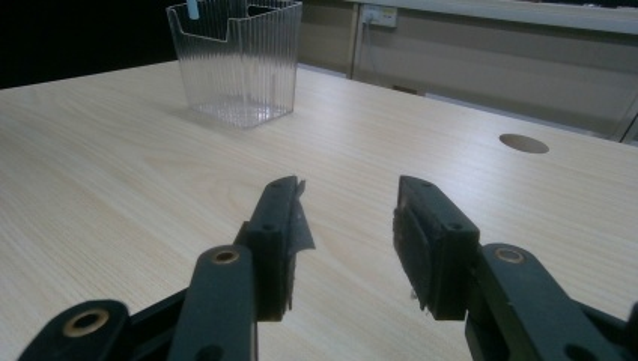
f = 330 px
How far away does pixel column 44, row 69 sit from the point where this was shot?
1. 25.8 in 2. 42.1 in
1.
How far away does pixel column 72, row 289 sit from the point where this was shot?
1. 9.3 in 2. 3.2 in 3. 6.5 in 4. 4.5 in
3.
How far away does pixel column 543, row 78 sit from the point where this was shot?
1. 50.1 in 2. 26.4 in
1.
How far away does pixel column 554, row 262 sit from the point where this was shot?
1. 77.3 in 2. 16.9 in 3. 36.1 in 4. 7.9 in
4.
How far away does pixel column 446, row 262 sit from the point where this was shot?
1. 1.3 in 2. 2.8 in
2.
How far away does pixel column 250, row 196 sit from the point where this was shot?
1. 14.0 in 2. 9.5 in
2.
